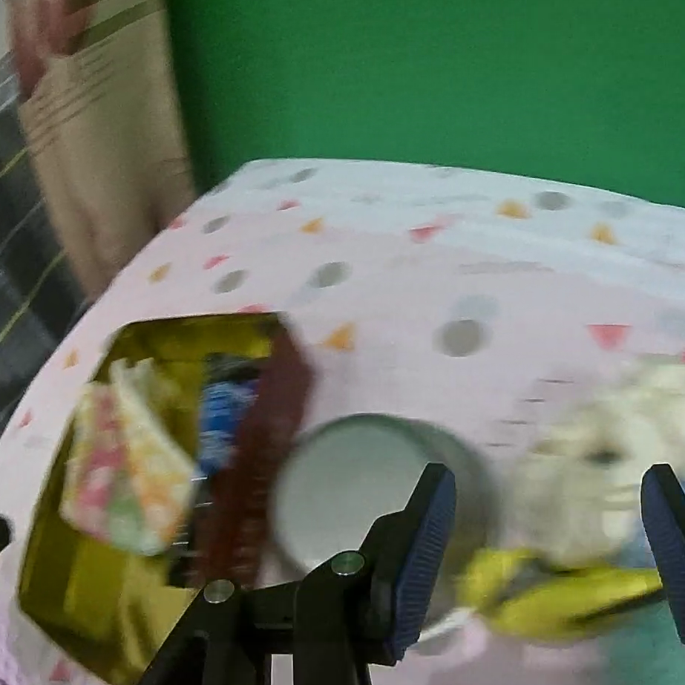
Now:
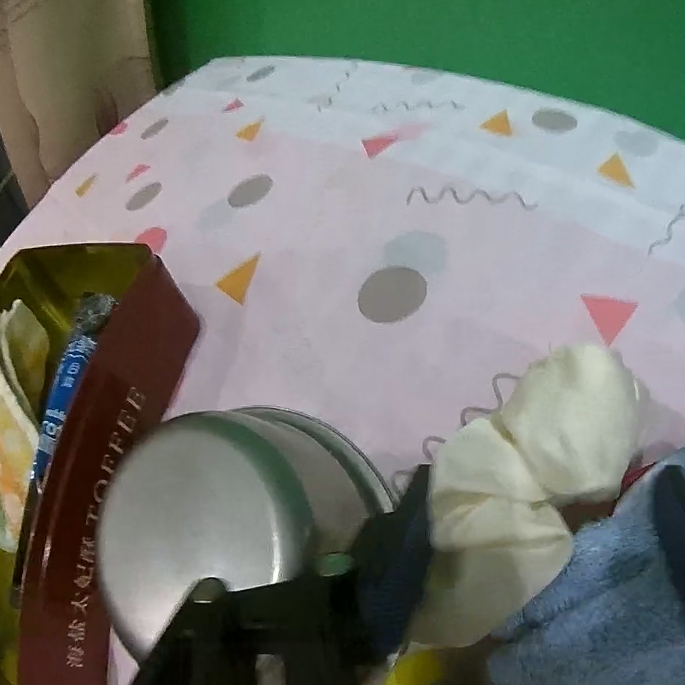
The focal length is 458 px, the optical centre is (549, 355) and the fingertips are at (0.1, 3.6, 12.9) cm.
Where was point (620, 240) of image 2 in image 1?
[612, 283]
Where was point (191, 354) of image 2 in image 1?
[314, 391]
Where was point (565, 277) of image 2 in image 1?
[579, 314]
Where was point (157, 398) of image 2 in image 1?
[292, 424]
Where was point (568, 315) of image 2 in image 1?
[585, 338]
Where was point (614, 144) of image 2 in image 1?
[599, 213]
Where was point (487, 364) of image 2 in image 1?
[536, 376]
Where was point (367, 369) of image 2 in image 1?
[454, 388]
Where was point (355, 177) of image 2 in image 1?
[412, 259]
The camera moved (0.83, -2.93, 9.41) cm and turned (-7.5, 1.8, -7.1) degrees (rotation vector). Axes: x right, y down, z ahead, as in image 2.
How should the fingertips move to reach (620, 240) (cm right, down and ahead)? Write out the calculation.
Match in image 1: (612, 283)
Lens distortion: too large to triangulate
Estimated depth ≈ 22.9 cm
Right of the camera ≈ 3.7 cm
Down from the camera ≈ -6.0 cm
From the fingertips = (right, down, depth) − fingertips = (3.7, -6.0, 22.9) − (0.1, 3.6, 12.9) = (3.6, -9.6, 10.0) cm
Between the fingers? no
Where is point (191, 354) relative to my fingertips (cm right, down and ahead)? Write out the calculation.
Match in image 1: (314, 391)
Lens distortion: too large to triangulate
Estimated depth ≈ 16.4 cm
Right of the camera ≈ -16.6 cm
Down from the camera ≈ -0.1 cm
From the fingertips = (right, down, depth) − fingertips = (-16.6, -0.1, 16.4) − (0.1, 3.6, 12.9) = (-16.7, -3.7, 3.5) cm
Between the fingers? no
